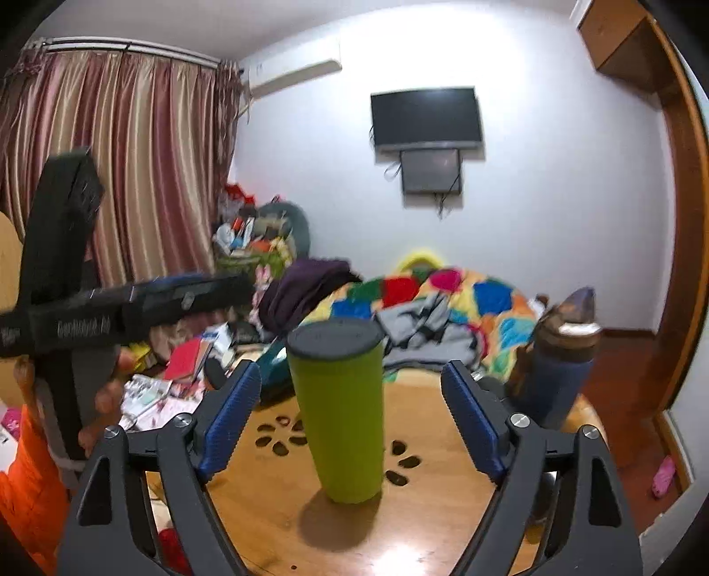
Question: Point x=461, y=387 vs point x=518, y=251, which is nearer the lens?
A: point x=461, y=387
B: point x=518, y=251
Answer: A

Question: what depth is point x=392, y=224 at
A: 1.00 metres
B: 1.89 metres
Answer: B

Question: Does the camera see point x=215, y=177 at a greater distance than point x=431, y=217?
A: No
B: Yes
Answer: B

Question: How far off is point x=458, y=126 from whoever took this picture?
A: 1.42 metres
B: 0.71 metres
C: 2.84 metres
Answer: A

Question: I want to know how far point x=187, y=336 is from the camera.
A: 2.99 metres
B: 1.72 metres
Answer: B

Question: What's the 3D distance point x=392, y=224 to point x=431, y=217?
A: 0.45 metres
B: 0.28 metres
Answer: B

